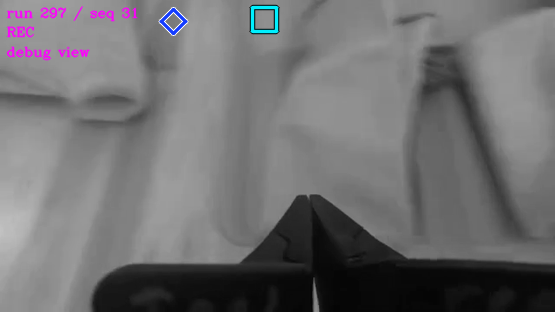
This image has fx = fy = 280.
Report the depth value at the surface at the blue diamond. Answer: 27.2 cm
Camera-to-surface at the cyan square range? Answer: 26.8 cm
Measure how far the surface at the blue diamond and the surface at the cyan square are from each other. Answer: 8.8 cm
